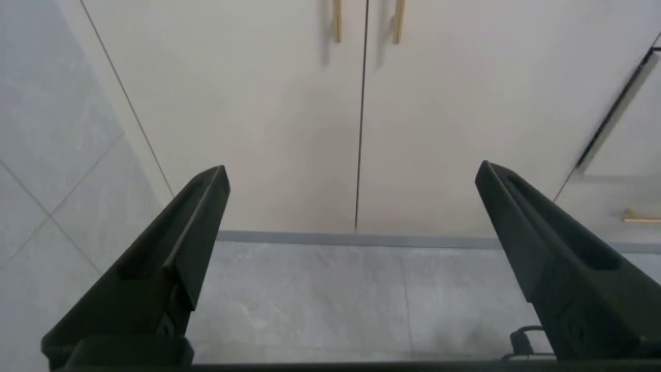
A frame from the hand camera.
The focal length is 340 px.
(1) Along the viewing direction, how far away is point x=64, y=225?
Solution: About 19.5 inches.
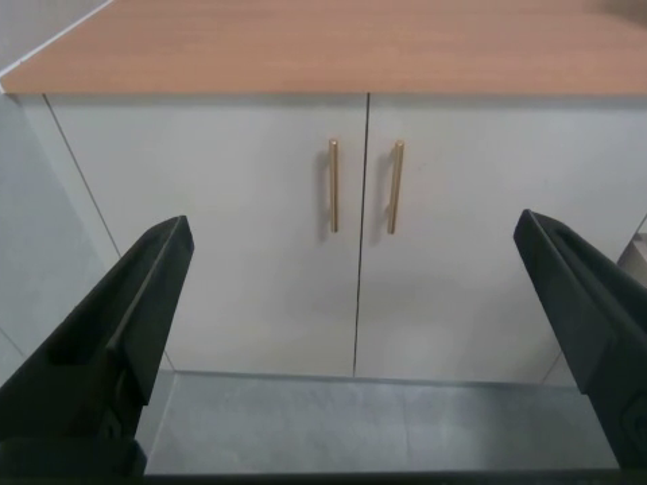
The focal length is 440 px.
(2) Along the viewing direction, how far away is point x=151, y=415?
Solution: About 36.8 inches.
